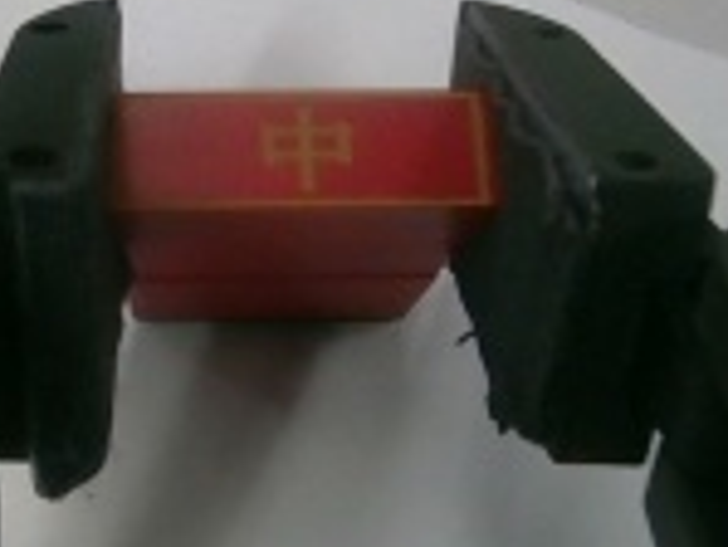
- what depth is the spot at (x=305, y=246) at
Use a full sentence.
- From the lens, the spot at (x=305, y=246) is about 10.3 cm away.
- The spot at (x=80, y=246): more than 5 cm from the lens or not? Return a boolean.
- true
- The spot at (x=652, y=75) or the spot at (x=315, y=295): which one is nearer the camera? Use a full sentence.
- Of the spot at (x=652, y=75) and the spot at (x=315, y=295), the lower depth value goes to the spot at (x=315, y=295).
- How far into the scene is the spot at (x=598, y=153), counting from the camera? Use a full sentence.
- The z-distance from the camera to the spot at (x=598, y=153) is 8.6 cm.
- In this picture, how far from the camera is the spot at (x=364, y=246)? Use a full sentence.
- The spot at (x=364, y=246) has a depth from the camera of 10.5 cm.
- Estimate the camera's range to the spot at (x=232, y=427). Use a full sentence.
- The distance between the lens and the spot at (x=232, y=427) is 12.3 cm.
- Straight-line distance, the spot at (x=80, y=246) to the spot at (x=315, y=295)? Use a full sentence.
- The straight-line distance between the spot at (x=80, y=246) and the spot at (x=315, y=295) is 4.6 cm.
